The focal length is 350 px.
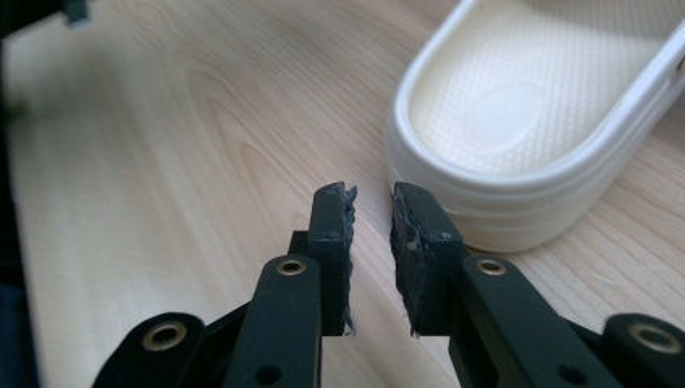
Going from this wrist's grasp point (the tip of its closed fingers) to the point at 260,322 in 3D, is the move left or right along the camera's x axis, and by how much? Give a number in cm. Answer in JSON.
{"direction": "left", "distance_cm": 2.1}

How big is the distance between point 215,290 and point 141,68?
18.9 cm

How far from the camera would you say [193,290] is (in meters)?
0.159

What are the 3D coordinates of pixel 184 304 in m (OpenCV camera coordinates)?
(-0.070, 0.050, 0.156)

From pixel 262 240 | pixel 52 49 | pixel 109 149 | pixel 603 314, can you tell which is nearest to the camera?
pixel 603 314

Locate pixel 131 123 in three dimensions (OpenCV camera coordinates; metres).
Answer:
(-0.135, -0.045, 0.225)

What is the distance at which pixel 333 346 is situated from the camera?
0.450 feet

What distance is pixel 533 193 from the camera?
10.4 cm

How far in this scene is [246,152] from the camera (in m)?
0.196

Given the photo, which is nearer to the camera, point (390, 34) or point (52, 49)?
point (390, 34)

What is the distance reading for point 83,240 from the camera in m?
0.183

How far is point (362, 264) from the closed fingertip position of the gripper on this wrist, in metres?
0.046

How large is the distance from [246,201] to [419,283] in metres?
0.124

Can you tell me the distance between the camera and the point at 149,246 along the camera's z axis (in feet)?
0.573

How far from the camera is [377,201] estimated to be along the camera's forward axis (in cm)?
16.7

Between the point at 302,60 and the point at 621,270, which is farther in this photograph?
the point at 302,60

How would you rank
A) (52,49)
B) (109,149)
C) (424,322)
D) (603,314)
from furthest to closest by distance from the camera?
(52,49) > (109,149) > (603,314) > (424,322)

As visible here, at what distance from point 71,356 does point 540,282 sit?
0.199 meters

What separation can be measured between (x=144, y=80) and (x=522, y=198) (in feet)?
0.834

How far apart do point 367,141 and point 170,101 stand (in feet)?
0.452

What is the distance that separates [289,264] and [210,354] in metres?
0.020

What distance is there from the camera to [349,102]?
0.203m

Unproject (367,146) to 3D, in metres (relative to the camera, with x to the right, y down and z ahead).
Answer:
(0.014, -0.025, 0.185)

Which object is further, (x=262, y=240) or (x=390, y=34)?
(x=390, y=34)

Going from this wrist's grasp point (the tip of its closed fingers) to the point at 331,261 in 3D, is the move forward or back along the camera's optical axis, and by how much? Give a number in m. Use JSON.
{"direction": "back", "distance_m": 0.041}

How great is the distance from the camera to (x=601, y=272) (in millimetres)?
135

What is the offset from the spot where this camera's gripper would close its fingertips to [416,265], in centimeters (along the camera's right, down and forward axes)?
(0.7, 0.9, -3.6)
